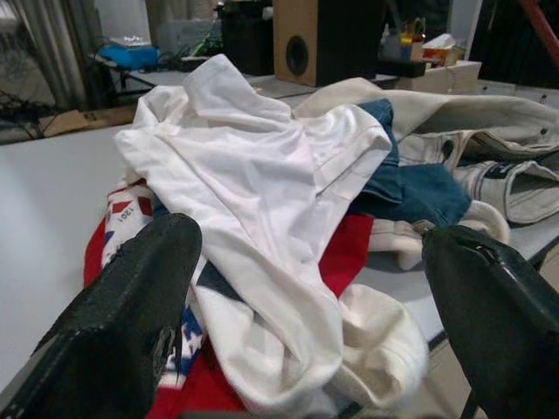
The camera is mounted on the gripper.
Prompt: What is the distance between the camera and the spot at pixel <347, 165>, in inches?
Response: Approximately 11.4 inches

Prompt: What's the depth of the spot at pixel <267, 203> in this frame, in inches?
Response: Approximately 10.5 inches

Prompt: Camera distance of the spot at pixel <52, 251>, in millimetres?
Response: Approximately 349 millimetres

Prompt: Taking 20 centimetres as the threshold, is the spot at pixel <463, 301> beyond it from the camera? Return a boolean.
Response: False

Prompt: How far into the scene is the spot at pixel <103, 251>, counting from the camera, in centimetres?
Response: Approximately 29.4 centimetres

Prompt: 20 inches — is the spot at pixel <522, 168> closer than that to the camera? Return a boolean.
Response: True

